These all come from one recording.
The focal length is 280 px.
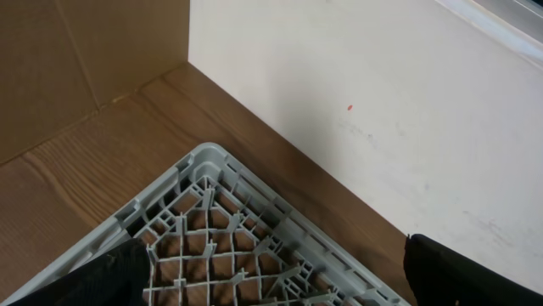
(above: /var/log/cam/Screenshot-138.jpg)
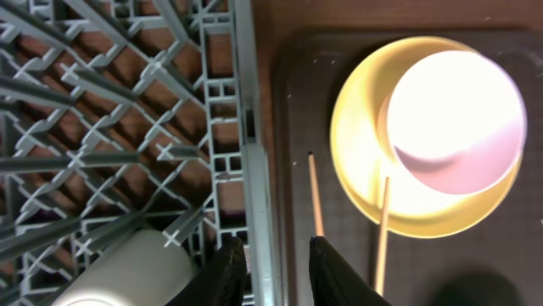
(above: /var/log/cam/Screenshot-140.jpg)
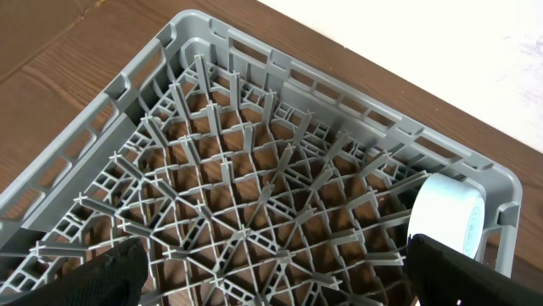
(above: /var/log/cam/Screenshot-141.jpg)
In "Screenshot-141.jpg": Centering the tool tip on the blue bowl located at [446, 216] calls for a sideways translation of 7.4 in to the right.
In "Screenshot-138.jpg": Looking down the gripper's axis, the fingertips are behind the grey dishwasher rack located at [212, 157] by 12.4 in.
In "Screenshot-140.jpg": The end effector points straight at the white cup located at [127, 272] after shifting 3.6 in to the left and 2.8 in down.
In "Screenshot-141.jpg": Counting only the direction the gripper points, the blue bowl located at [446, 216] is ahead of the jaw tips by 6.6 in.
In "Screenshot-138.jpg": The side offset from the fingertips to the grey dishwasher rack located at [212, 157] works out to 3.8 in to the left.
